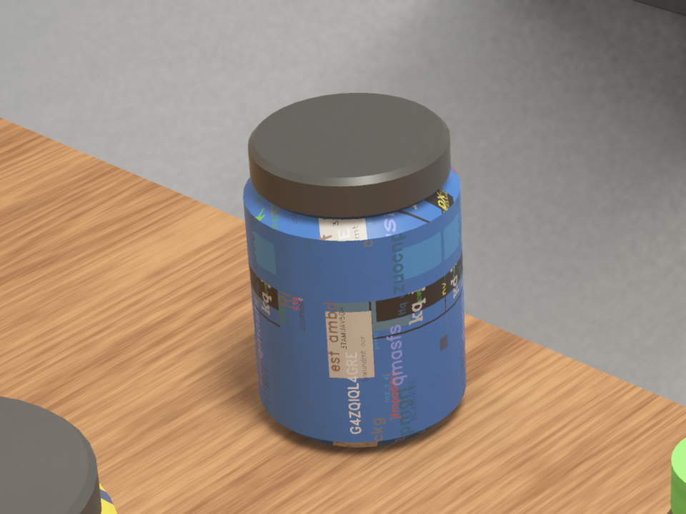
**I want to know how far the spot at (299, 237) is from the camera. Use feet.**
2.4 feet.

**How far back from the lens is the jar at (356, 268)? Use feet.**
2.4 feet.

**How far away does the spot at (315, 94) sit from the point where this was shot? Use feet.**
9.0 feet.

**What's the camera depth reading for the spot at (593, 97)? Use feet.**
8.8 feet.

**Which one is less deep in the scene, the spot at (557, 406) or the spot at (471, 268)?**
The spot at (557, 406).

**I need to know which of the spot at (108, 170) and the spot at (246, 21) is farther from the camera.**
The spot at (246, 21).

